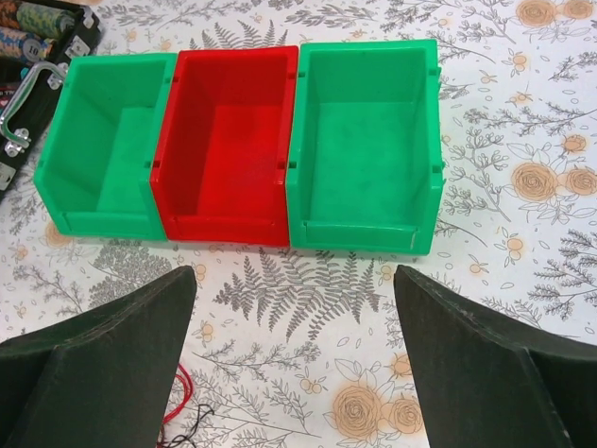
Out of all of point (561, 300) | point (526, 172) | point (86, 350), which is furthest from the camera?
point (526, 172)

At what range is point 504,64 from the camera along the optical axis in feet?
1.277

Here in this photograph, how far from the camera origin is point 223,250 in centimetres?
37.4

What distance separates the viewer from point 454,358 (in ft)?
0.308

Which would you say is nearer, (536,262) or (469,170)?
(536,262)

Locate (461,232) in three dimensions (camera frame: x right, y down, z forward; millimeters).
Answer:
(151, 8, 343)

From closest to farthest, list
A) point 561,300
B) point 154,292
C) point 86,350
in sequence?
1. point 86,350
2. point 154,292
3. point 561,300

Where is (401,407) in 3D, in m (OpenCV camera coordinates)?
(0.086, 0.153, 0.306)

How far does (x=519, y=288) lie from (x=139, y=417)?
0.323m

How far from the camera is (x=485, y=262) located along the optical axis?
331mm

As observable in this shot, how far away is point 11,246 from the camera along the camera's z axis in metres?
0.418

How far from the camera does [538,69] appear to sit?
0.381 meters

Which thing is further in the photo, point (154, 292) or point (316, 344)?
point (316, 344)

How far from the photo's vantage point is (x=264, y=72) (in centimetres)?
36.0

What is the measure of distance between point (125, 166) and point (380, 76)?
29.4cm

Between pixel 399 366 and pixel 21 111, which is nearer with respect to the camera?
pixel 399 366

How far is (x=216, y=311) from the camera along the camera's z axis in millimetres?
356

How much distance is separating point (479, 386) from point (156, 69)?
1.296ft

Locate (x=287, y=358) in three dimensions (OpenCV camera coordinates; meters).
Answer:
(-0.010, 0.121, 0.332)

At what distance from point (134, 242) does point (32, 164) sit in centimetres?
18.5

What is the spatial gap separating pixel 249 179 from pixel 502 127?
25.9cm

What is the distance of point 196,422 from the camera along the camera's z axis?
0.328 metres

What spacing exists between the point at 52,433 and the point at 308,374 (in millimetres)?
280
